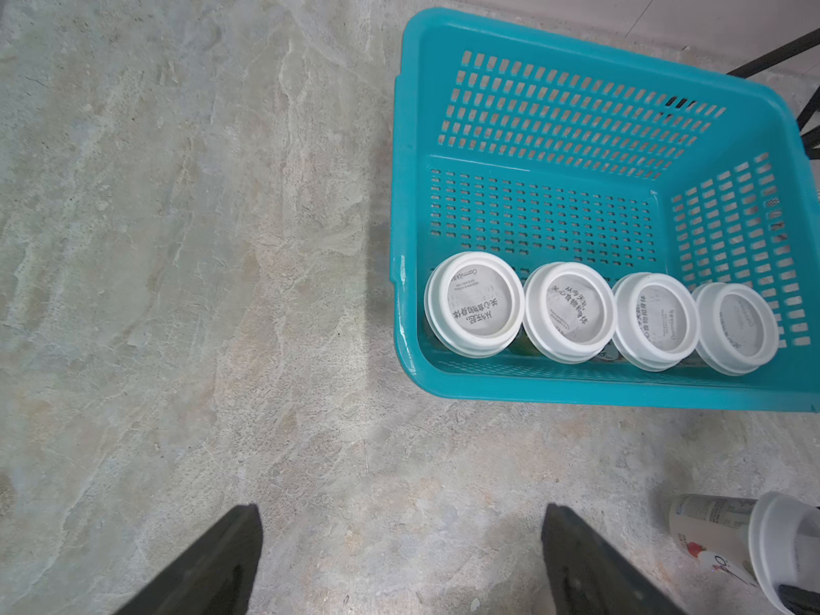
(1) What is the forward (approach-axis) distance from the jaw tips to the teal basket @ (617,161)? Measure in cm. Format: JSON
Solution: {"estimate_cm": 31.8}
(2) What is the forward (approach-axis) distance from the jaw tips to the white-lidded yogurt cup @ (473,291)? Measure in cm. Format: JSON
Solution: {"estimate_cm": 16.6}
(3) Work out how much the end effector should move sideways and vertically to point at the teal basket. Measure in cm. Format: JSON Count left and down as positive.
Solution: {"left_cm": -21.6, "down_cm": -6.6}
